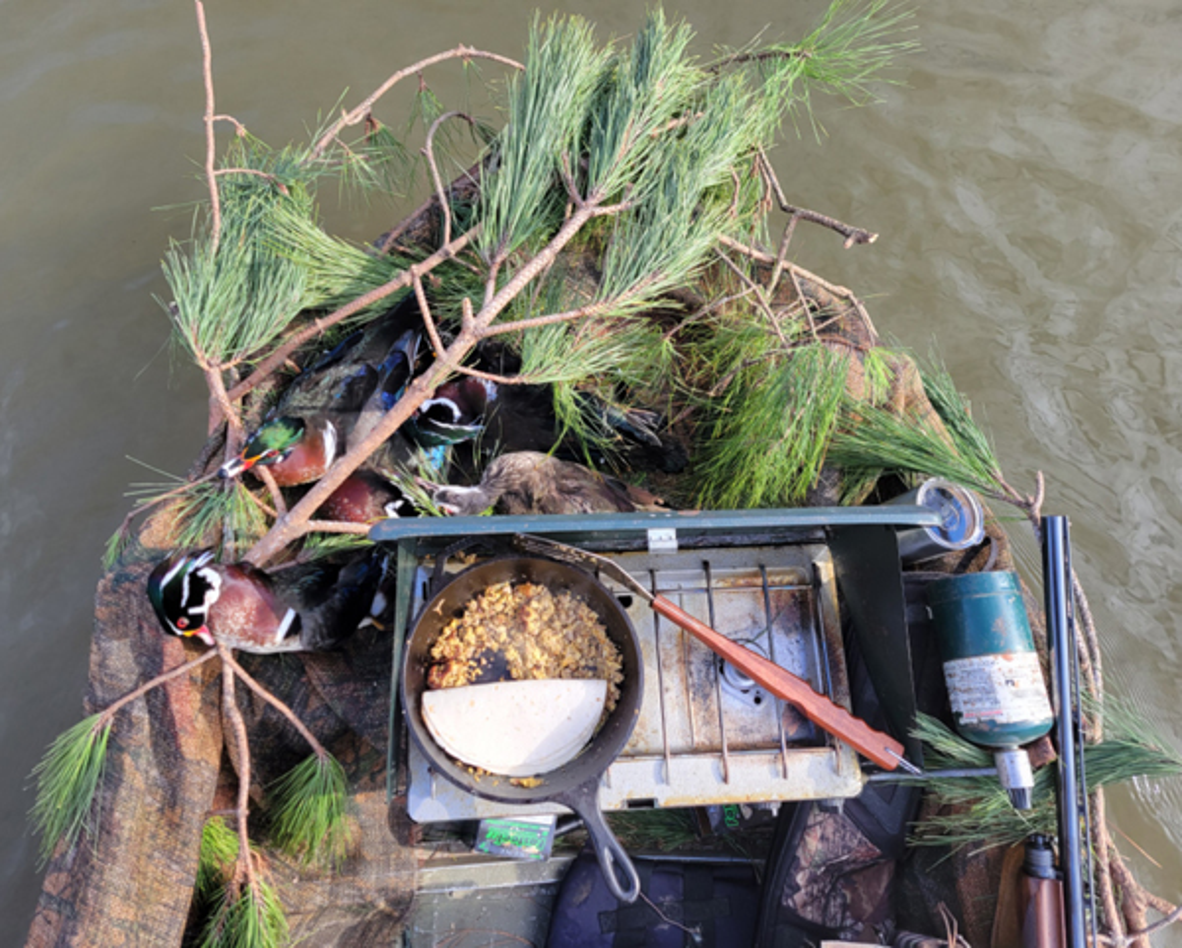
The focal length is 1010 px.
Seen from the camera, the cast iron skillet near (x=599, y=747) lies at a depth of 0.892 m.
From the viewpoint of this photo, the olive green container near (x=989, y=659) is 0.915 m away.
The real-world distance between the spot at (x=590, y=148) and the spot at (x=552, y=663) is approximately 0.513 m.
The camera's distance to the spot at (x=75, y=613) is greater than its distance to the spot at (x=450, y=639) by 0.425 m.
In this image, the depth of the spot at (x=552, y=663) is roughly 0.927 m.
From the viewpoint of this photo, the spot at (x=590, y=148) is 1.019 m away.
